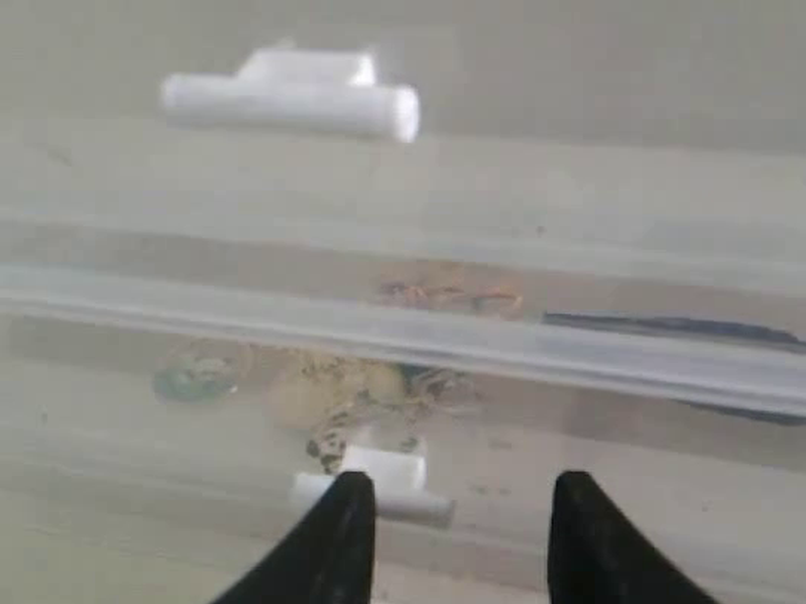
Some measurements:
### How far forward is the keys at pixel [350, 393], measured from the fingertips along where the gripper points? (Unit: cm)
7.2 cm

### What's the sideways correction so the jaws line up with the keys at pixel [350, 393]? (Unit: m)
0.031 m to the left

